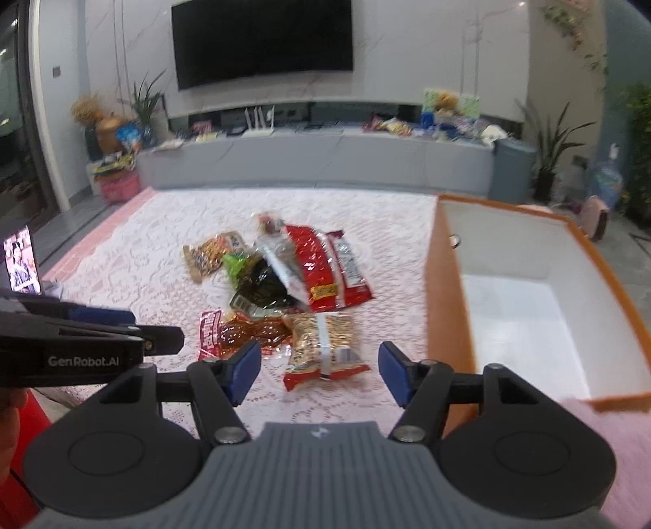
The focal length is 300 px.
Of the spot at pixel <286, 265> and the spot at pixel <375, 52>, nearest the camera position is the spot at pixel <286, 265>.
From the viewpoint of this photo, the spot at pixel <328, 291> is 0.410 m away.
The spot at pixel <208, 203> lies at roughly 0.715 m from the camera.
Between the spot at pixel <242, 148> and the spot at pixel <409, 221>, the one that lies farther from the camera is the spot at pixel <242, 148>.
